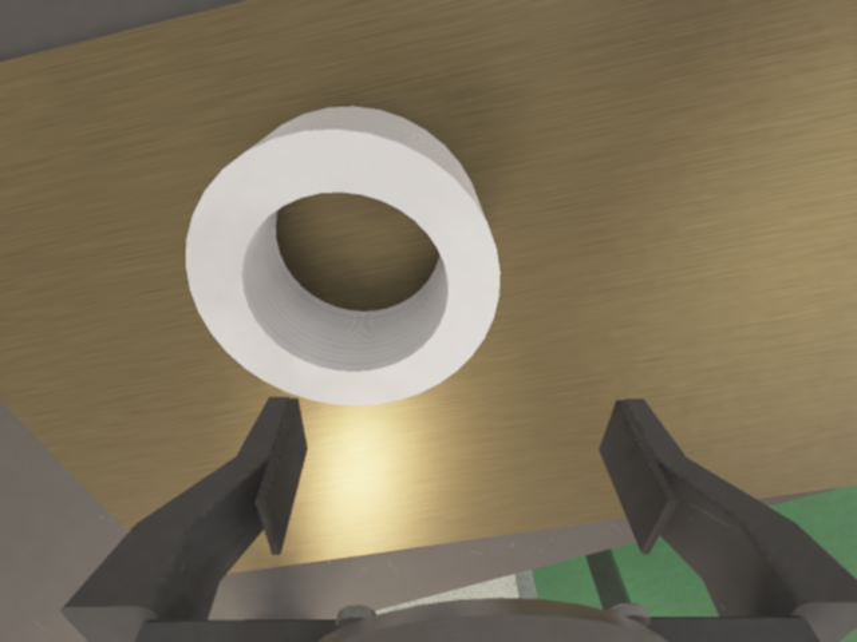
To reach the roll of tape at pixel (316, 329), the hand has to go left.
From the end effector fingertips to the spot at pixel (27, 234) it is 21.7 cm.
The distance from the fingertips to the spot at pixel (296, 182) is 9.3 cm.
